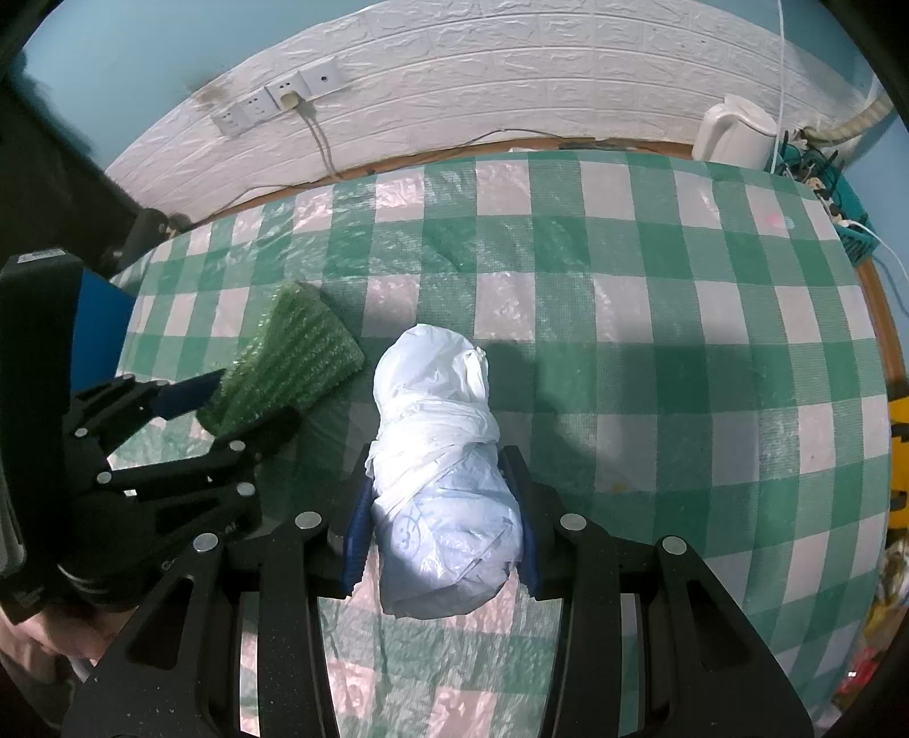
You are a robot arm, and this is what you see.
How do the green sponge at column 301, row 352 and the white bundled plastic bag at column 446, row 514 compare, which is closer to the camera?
The closer one is the white bundled plastic bag.
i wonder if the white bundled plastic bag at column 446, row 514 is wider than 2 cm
yep
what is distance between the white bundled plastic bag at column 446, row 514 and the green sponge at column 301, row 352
It's about 11.7 cm.
